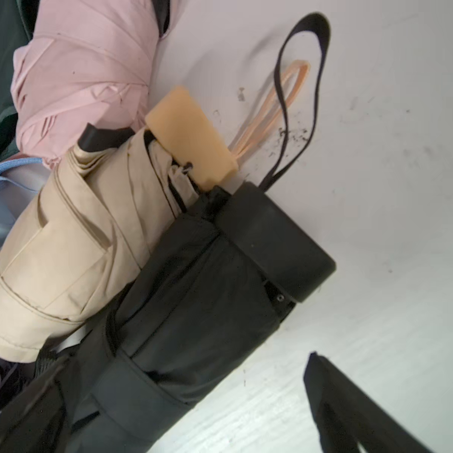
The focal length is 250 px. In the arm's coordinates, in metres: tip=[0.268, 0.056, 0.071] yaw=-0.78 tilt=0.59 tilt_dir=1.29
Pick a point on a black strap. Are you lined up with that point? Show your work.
Black strap: pixel (320, 32)
Where the gripper would land: (205, 346)
Offset right in the image: about 0.055 m
Offset up in the image: about 0.153 m
Image right, in the arm's axes = (cos(yaw), sin(yaw)) = (cos(-0.78), sin(-0.78)) = (0.711, -0.703)
Image up, in the arm's axes = (-sin(yaw), cos(yaw)) = (0.703, 0.711)
Move = offset right * image right + offset up * image up = 0.055 * (0.711, -0.703) + 0.153 * (0.703, 0.711) = (0.147, 0.070) m
New position = tip + move = (0.268, 0.056) + (0.147, 0.070) = (0.415, 0.126) m
Distance to move = sqrt(0.147^2 + 0.070^2) = 0.163 m
Lined up (within 0.02 m)? 0.163 >= 0.02, so no
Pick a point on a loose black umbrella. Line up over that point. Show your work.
Loose black umbrella: pixel (199, 273)
Where the gripper would land: (205, 346)
Offset right in the image: about -0.002 m
Offset up in the image: about 0.030 m
Image right, in the arm's axes = (cos(yaw), sin(yaw)) = (cos(-0.78), sin(-0.78)) = (0.711, -0.703)
Image up, in the arm's axes = (-sin(yaw), cos(yaw)) = (0.703, 0.711)
Move = offset right * image right + offset up * image up = -0.002 * (0.711, -0.703) + 0.030 * (0.703, 0.711) = (0.020, 0.023) m
New position = tip + move = (0.268, 0.056) + (0.020, 0.023) = (0.288, 0.079) m
Distance to move = sqrt(0.020^2 + 0.023^2) = 0.030 m
Already lined up (within 0.02 m)? 0.030 >= 0.02, so no
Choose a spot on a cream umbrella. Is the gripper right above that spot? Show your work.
Cream umbrella: pixel (69, 255)
Where the gripper would land: (205, 346)
Offset right in the image: about -0.065 m
Offset up in the image: about 0.037 m
Image right, in the arm's axes = (cos(yaw), sin(yaw)) = (cos(-0.78), sin(-0.78)) = (0.711, -0.703)
Image up, in the arm's axes = (-sin(yaw), cos(yaw)) = (0.703, 0.711)
Move = offset right * image right + offset up * image up = -0.065 * (0.711, -0.703) + 0.037 * (0.703, 0.711) = (-0.020, 0.072) m
New position = tip + move = (0.268, 0.056) + (-0.020, 0.072) = (0.248, 0.128) m
Distance to move = sqrt((-0.020)^2 + 0.072^2) = 0.075 m
Lined up (within 0.02 m)? 0.075 >= 0.02, so no
